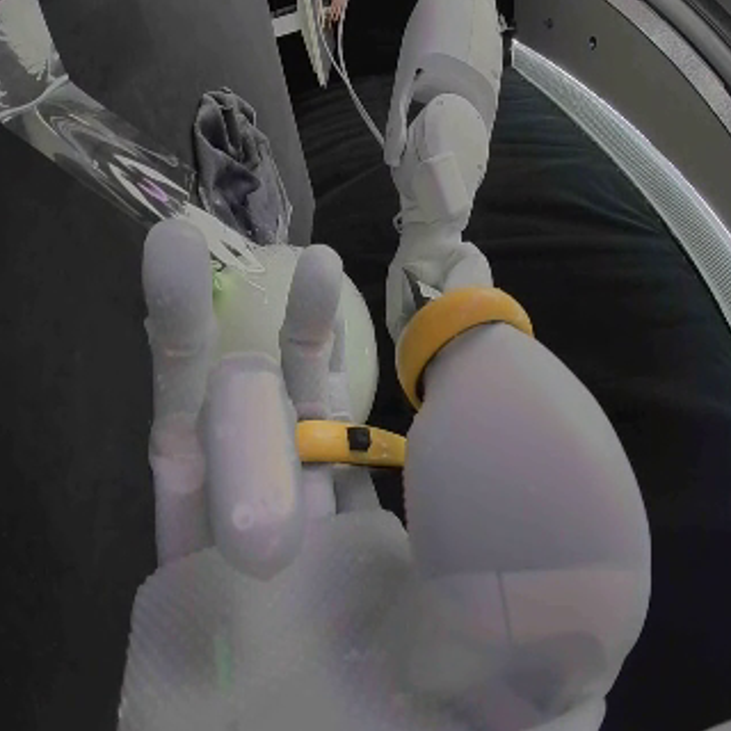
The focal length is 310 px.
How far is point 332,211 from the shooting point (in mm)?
1316

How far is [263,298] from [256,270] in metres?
0.02

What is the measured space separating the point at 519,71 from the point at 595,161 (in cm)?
135.9

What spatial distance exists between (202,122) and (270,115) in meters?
0.26

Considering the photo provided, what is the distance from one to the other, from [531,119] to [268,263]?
7.176 feet

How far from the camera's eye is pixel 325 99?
81.62 inches

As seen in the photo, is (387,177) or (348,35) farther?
(348,35)

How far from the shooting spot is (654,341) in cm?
82.6

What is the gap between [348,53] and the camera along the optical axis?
2.08m

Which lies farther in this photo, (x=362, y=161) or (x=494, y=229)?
(x=362, y=161)

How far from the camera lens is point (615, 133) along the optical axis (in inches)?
49.46

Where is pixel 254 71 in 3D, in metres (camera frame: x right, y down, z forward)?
(-0.185, -0.376, 0.399)

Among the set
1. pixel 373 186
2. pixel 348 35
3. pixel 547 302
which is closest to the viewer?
pixel 547 302

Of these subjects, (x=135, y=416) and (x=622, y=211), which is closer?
(x=135, y=416)

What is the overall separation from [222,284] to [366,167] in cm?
148.6

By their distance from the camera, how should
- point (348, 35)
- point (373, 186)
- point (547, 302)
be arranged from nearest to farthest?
point (547, 302) → point (373, 186) → point (348, 35)

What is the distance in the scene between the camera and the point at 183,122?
0.24 m

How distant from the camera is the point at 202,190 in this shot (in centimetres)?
27.3

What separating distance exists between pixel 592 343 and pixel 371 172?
118.3cm

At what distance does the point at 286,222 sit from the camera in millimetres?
531

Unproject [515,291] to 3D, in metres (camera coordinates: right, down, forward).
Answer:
(0.520, -0.209, 0.992)

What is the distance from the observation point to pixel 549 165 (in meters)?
1.34

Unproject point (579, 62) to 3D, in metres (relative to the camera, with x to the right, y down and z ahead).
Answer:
(1.385, -1.626, 1.365)
